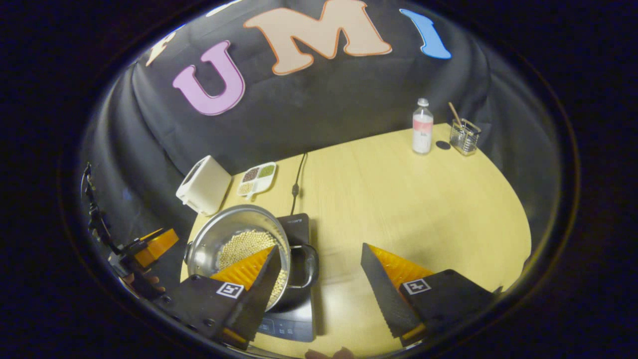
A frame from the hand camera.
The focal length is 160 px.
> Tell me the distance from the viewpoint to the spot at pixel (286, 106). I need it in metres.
0.443 m
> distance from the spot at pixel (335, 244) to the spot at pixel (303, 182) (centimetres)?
24.6 cm
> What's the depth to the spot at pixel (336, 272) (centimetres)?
27.2 cm
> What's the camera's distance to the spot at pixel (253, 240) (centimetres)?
28.6 cm
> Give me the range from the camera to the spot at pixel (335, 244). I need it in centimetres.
32.3 cm
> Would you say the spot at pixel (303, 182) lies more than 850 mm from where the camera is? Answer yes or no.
no
